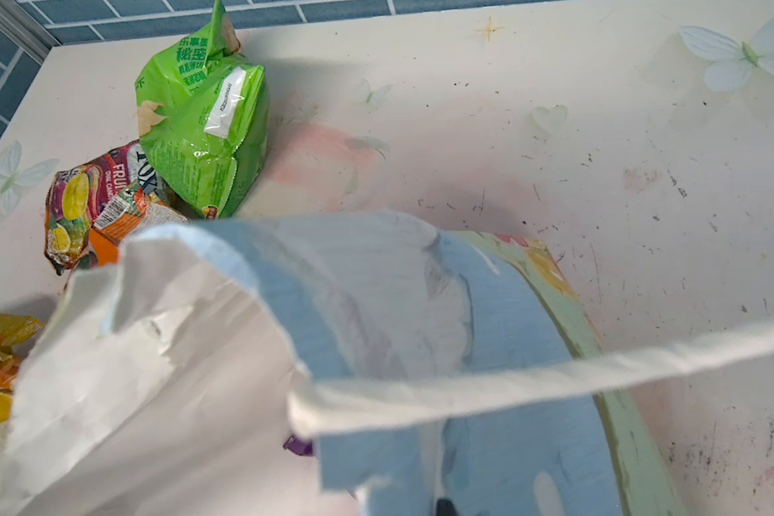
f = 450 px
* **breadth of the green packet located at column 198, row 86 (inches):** 6.0
